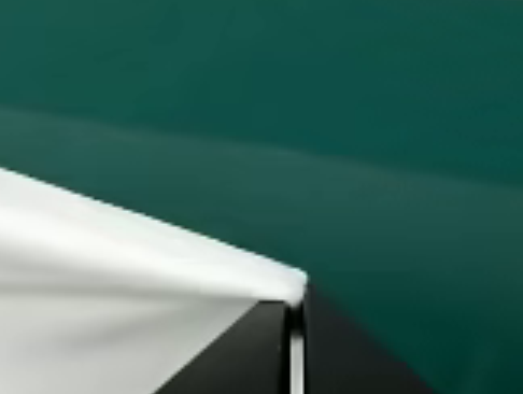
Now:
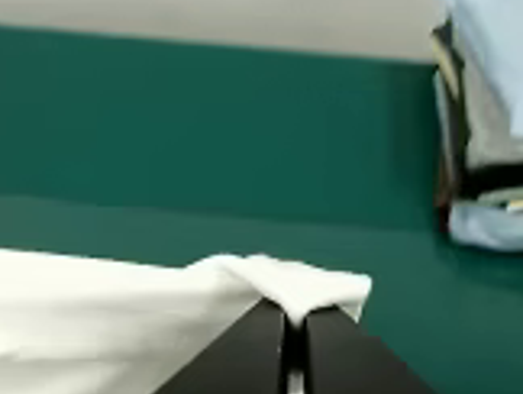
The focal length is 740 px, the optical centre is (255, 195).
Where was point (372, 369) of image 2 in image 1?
on the gripper
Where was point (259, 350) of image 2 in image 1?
on the gripper
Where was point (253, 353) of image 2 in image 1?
on the gripper
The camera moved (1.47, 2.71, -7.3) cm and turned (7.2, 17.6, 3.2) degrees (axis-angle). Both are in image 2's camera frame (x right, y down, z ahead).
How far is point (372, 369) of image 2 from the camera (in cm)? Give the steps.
Match in image 1: it moves with the camera, so can't triangulate
Depth ≈ 12.0 cm
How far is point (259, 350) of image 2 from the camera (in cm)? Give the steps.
Match in image 1: it moves with the camera, so can't triangulate
Depth ≈ 12.9 cm
